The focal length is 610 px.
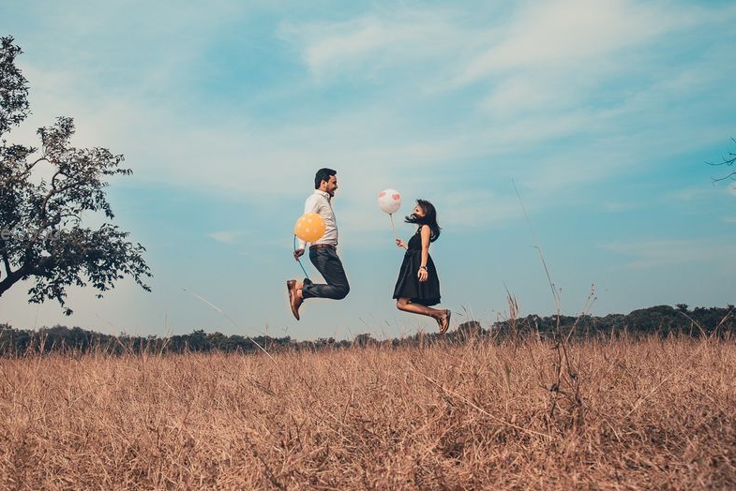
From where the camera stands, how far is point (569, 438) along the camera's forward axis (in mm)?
4212

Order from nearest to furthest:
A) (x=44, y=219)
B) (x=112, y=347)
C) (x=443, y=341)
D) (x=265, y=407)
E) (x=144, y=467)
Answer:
(x=144, y=467) → (x=265, y=407) → (x=443, y=341) → (x=112, y=347) → (x=44, y=219)

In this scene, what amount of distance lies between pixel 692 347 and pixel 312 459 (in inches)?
260

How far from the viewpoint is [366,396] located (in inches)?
204

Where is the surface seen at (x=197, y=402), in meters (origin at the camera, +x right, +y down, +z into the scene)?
(-1.67, 1.54, 5.87)

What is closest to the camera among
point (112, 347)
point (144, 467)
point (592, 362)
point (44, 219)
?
point (144, 467)

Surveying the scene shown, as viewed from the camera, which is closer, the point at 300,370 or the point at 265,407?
the point at 265,407

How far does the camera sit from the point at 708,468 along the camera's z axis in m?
3.76

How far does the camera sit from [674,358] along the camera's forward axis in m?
7.32

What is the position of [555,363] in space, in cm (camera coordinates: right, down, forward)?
(165, 104, 547)

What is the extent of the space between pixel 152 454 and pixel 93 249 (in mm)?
22290

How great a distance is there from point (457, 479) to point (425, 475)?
0.69 feet

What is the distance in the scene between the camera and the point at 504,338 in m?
7.06

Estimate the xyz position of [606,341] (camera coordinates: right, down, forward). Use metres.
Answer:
(3.35, 1.36, 8.76)

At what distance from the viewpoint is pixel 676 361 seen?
281 inches

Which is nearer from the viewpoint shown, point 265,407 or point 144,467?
point 144,467

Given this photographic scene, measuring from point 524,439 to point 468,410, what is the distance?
446 millimetres

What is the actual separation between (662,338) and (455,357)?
17.8 ft

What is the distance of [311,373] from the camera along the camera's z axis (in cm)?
688

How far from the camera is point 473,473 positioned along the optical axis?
12.8 ft

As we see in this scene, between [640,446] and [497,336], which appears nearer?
[640,446]

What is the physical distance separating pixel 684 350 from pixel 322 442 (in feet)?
19.0

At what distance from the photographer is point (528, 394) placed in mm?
4918
